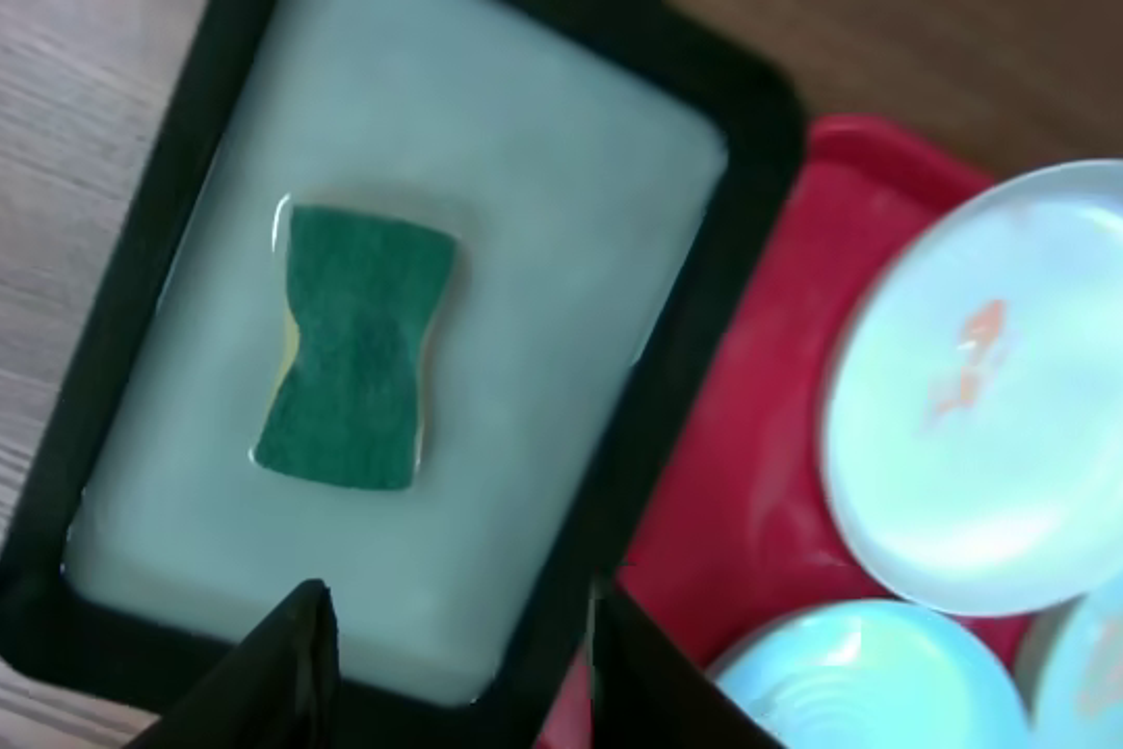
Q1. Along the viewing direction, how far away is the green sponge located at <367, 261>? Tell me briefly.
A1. 0.215 m, roughly.

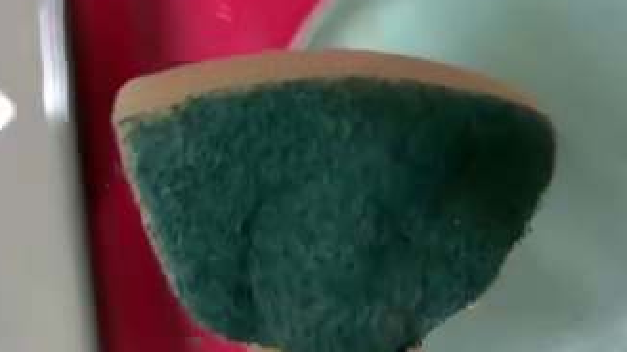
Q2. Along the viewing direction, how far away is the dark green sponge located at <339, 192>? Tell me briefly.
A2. 0.083 m, roughly.

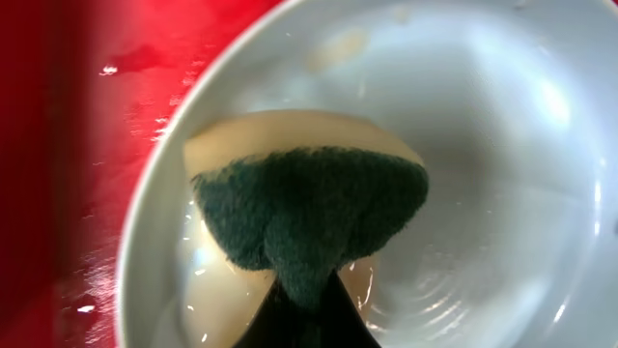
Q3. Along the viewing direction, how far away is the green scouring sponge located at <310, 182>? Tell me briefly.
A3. 0.072 m, roughly.

